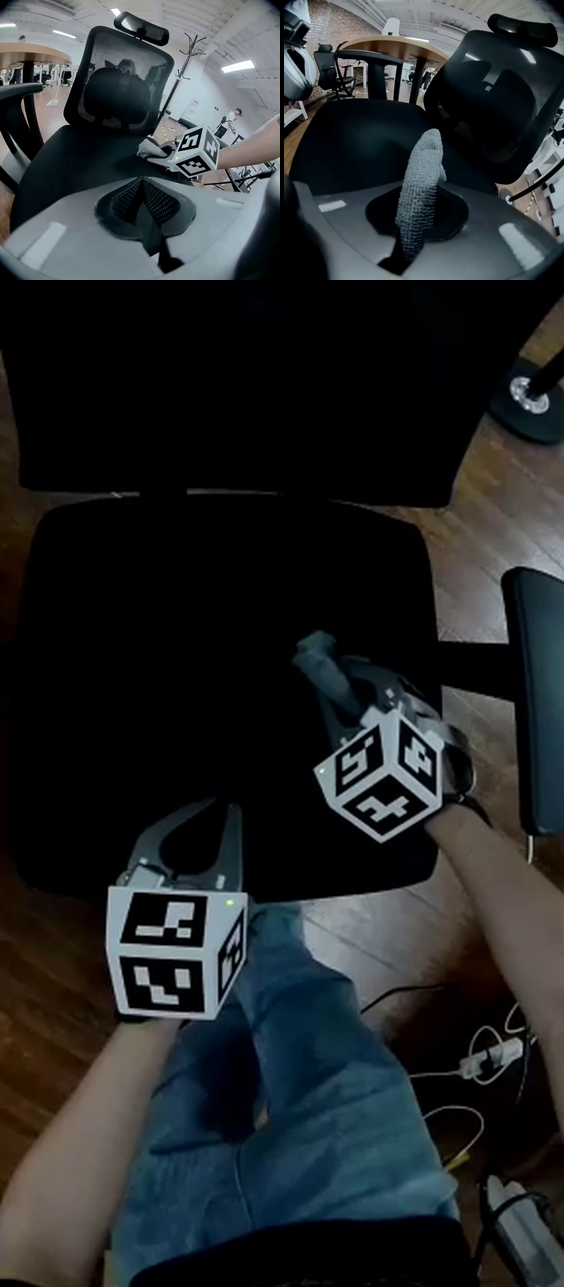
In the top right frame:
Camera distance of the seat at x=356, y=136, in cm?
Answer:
14.4cm
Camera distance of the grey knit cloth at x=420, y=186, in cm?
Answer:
6.7cm
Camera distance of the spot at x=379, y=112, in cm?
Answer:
23.6cm
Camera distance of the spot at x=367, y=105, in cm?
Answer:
23.3cm
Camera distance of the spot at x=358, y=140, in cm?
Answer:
14.0cm
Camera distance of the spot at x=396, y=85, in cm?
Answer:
89.1cm
